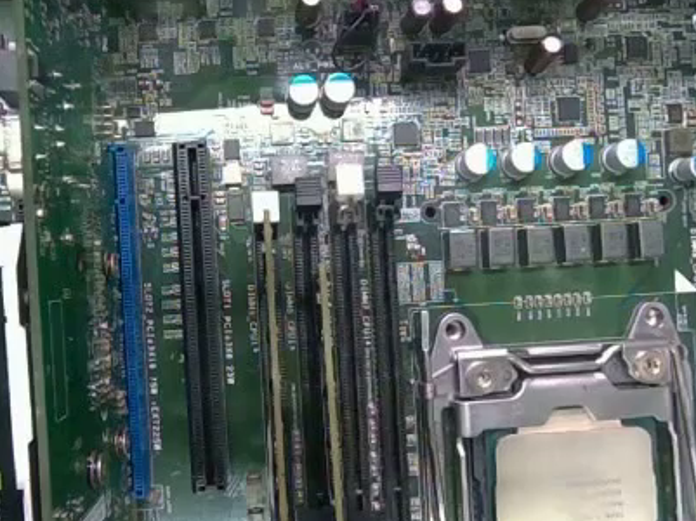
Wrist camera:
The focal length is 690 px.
[request] Is the distance from the camera to the spot at pixel <47, 462> smaller than the distance from the camera to the spot at pixel <301, 188>?
[reply] Yes
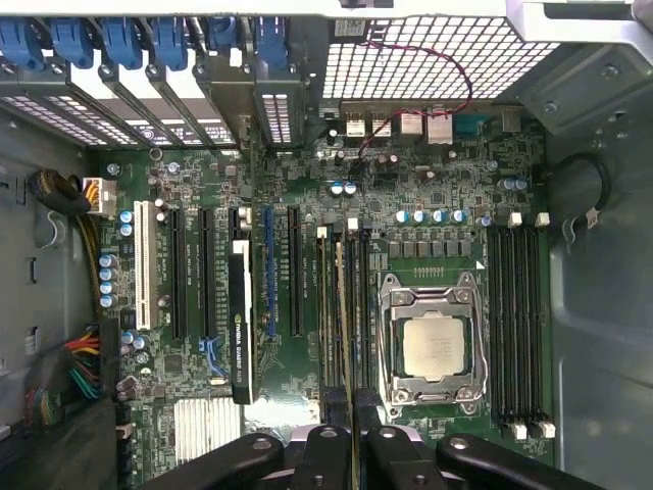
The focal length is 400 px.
[request] Is the distance from the camera to the black card at <240, 317> smaller than the distance from the camera to the CPU socket at <429, 348>?
[reply] Yes
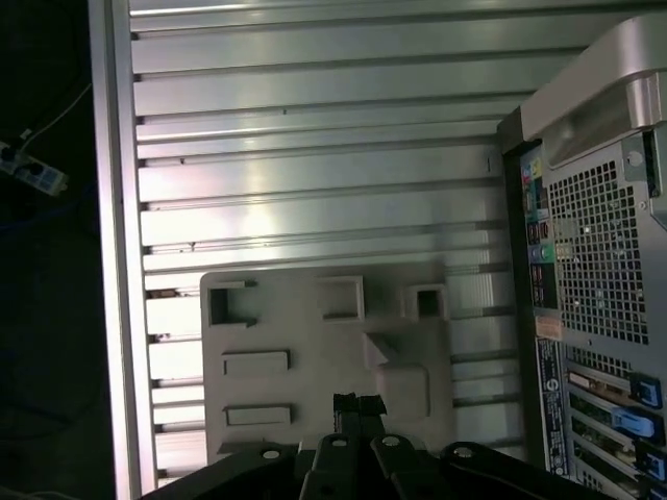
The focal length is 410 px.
[request] Is the distance from the camera to the spot at pixel <554, 90> smaller than the distance from the camera to the grey holder tray at <303, 345>?
[reply] Yes
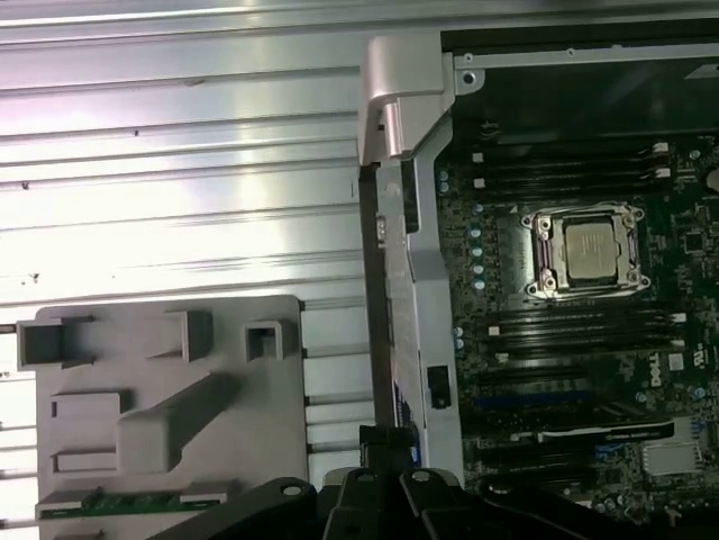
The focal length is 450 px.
[request] Is the distance from the camera to the spot at pixel <717, 116> smaller than the distance from the camera to the spot at pixel <366, 63>?
[reply] No
